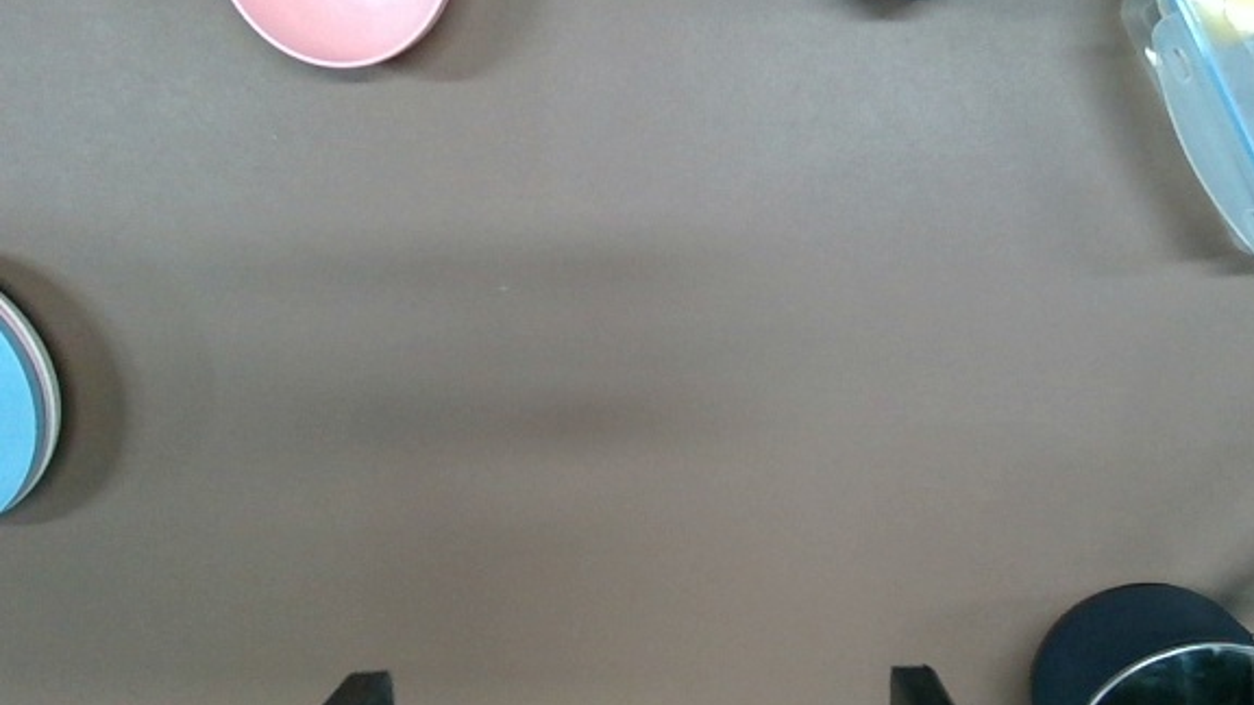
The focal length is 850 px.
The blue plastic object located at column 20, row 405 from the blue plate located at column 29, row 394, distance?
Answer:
11 millimeters.
